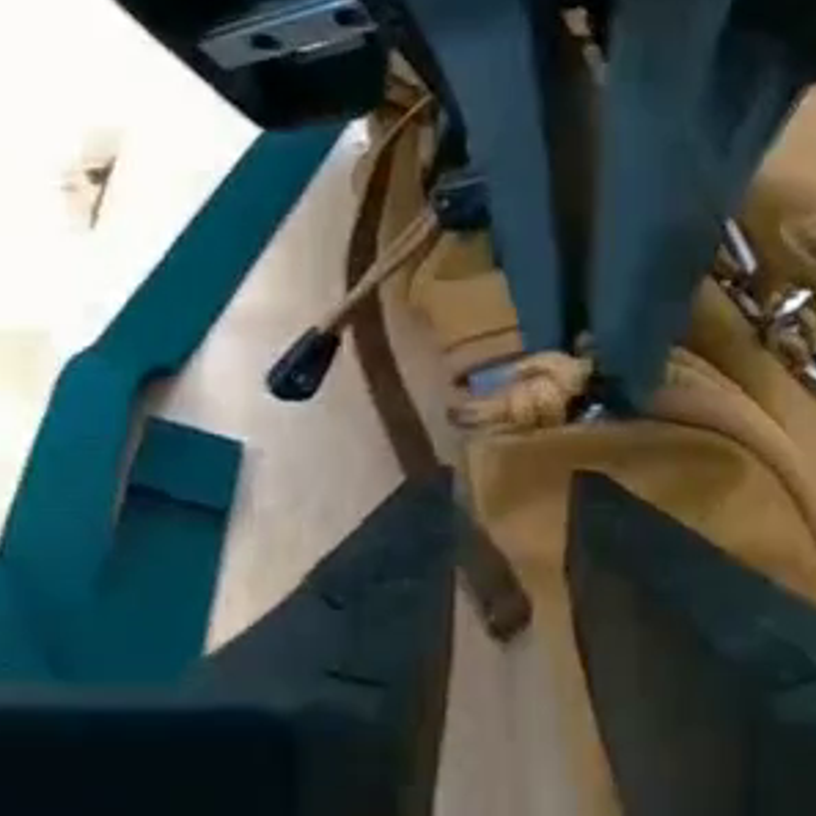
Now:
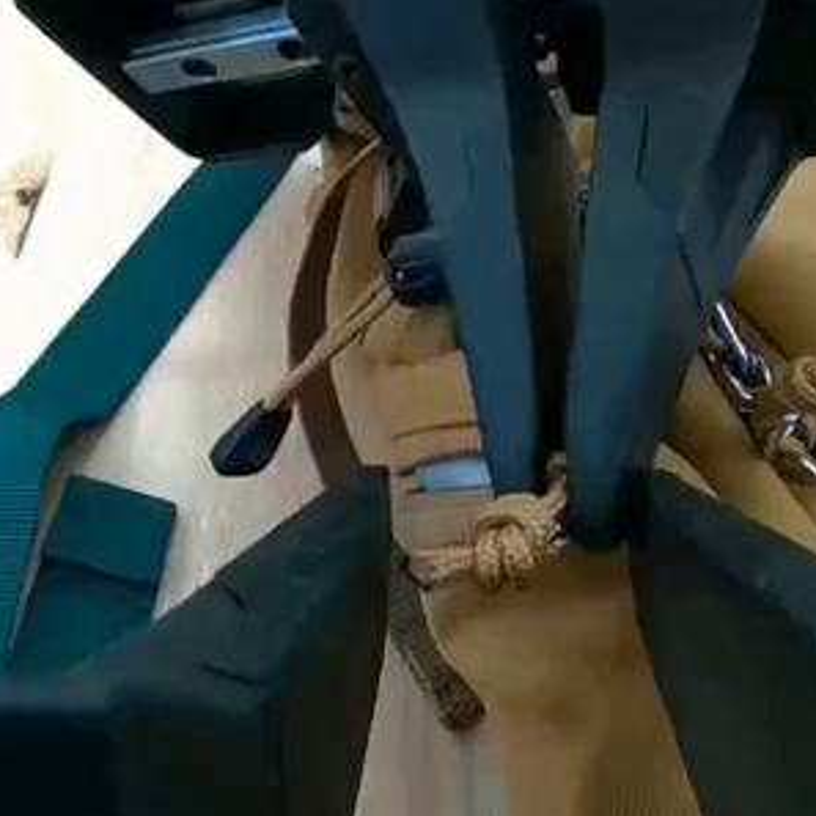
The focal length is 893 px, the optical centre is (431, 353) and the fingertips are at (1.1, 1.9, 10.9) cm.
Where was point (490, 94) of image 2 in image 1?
[518, 34]
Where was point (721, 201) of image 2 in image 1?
[729, 121]
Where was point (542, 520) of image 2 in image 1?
[571, 376]
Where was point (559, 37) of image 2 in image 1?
out of view
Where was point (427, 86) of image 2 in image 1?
[462, 28]
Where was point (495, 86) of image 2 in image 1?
[522, 27]
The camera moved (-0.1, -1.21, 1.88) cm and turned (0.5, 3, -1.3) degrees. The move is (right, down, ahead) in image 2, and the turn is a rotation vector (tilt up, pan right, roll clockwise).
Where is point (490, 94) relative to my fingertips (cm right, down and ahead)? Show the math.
Match in image 1: (518, 34)
Lens distortion: small
Without the rotation = (518, 34) rotated by (-0.5, -3, 1.3) degrees = (478, 46)
Parallax in y = 46 − 94 = -48 px
Pixels from centre = 46 − 353 = -307 px
Depth = (focal length × move down − pixels from centre × move ahead) ÷ parallax = (893 × (-1.21) − (-307) × 1.88) ÷ (-48) = (-1080.53 − (-577.16)) ÷ (-48) = -503.37 ÷ (-48) = 10.5 cm
Right of the camera = (x − centre x) × depth ÷ focal length = (490 − 431) × 10.5 ÷ 893 = 0.7 cm
Down from the camera = (y − centre y) × depth ÷ focal length = (94 − 353) × 10.5 ÷ 893 = -3.0 cm
From the fingertips = (right, down, depth) − fingertips = (0.7, -3.0, 10.5) − (1.1, 1.9, 10.9) = (-0.4, -4.9, -0.4) cm
Is that point where the fingertips would close? no
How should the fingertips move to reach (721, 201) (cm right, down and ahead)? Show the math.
Match in image 1: (729, 121)
Lens distortion: small
Without the rotation = (729, 121) rotated by (-0.5, -3, 1.3) degrees = (682, 139)
Parallax in y = 139 − 201 = -62 px
Pixels from centre = 139 − 353 = -214 px
Depth = (focal length × move down − pixels from centre × move ahead) ÷ parallax = (893 × (-1.21) − (-214) × 1.88) ÷ (-62) = (-1080.53 − (-402.32)) ÷ (-62) = -678.21 ÷ (-62) = 10.9 cm
Right of the camera = (x − centre x) × depth ÷ focal length = (721 − 431) × 10.9 ÷ 893 = 3.5 cm
Down from the camera = (y − centre y) × depth ÷ focal length = (201 − 353) × 10.9 ÷ 893 = -1.9 cm
From the fingertips = (right, down, depth) − fingertips = (3.5, -1.9, 10.9) − (1.1, 1.9, 10.9) = (2.4, -3.8, 0.0) cm
Is that point where the fingertips would close? no
